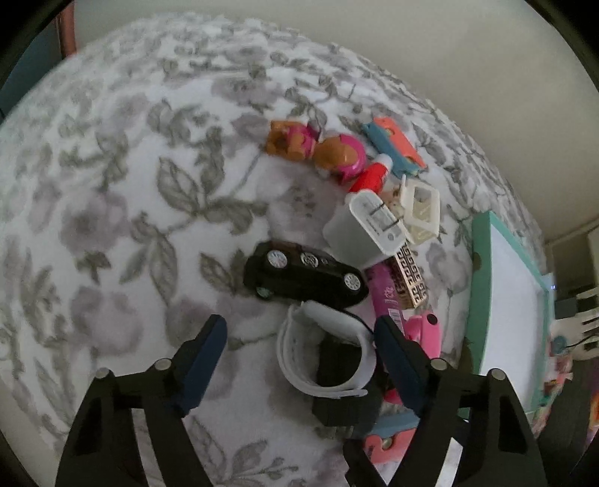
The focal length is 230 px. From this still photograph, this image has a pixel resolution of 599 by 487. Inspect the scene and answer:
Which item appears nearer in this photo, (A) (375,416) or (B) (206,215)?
(A) (375,416)

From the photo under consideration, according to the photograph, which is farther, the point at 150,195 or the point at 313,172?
the point at 313,172

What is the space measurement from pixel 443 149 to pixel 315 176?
0.654ft

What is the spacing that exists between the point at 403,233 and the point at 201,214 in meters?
0.132

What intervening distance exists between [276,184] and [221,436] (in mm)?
179

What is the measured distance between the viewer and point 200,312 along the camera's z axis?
0.416 ft

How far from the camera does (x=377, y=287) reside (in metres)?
0.145

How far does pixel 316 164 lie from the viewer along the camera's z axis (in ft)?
0.541

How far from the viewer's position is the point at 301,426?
121mm

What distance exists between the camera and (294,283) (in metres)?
0.122

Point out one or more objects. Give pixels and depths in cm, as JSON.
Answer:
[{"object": "black charger", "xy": [344, 408], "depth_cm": 10.6}, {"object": "cream clip", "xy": [420, 213], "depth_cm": 16.7}, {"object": "floral blanket", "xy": [131, 209], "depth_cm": 12.9}, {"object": "white wristband", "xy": [325, 352], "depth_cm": 13.2}, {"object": "black toy car", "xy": [303, 273], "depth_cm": 12.0}]

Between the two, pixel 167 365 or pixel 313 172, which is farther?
pixel 313 172

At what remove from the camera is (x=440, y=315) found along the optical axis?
0.570 ft

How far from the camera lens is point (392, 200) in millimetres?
174

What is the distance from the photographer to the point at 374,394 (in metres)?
0.110

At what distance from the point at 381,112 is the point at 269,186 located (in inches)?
7.36

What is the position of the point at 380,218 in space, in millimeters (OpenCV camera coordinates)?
(49, -24, 131)

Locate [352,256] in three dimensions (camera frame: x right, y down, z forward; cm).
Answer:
(3.6, 0.0, 15.0)
